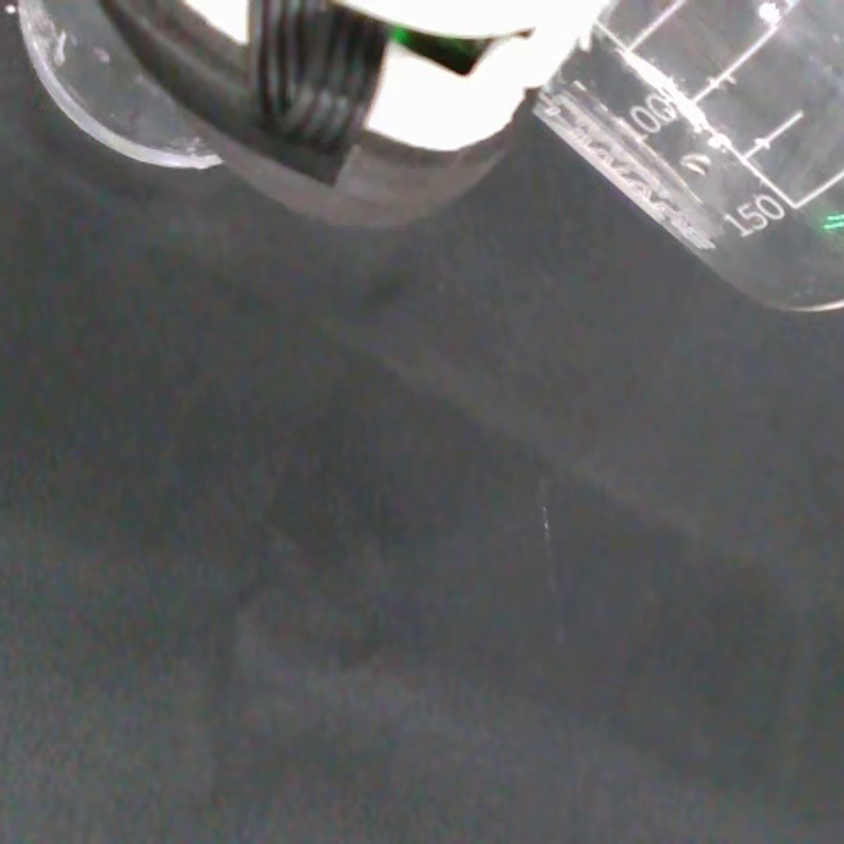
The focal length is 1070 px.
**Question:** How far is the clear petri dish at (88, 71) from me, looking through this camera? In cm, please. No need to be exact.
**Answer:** 23

